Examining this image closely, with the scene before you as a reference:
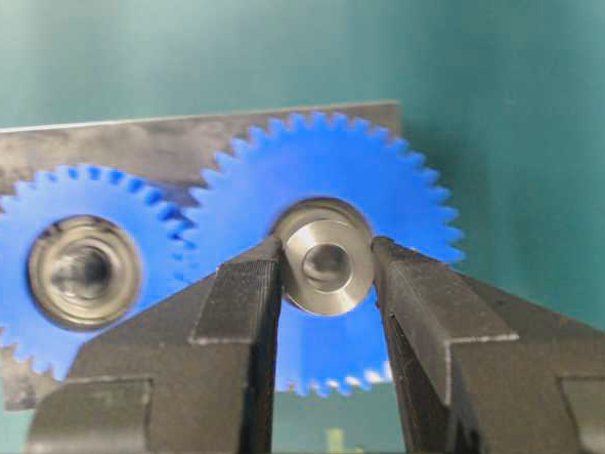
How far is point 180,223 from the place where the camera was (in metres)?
0.196

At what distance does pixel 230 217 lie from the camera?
19.5 centimetres

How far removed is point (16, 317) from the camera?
192 mm

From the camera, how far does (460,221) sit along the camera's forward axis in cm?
26.2

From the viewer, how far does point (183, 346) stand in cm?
8.8

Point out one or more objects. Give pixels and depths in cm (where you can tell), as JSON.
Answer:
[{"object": "larger blue gear", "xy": [323, 160], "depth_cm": 19.5}, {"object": "washer", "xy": [327, 265]}, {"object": "smaller gear", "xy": [78, 271], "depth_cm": 18.8}]

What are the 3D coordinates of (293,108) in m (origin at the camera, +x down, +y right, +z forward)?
(-0.042, -0.003, 0.238)

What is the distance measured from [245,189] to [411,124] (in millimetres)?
93

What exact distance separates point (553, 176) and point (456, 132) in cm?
4.2

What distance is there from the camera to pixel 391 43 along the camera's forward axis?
0.849 feet

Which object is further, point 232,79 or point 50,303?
point 232,79

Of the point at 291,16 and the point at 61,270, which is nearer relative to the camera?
the point at 61,270

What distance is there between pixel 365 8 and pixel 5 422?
0.698ft

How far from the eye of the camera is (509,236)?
0.263 meters

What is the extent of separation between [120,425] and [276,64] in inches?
7.97

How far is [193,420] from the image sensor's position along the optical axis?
7.5 centimetres

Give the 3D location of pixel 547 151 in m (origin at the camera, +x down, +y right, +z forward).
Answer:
(-0.030, 0.096, 0.263)

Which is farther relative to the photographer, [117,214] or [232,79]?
[232,79]
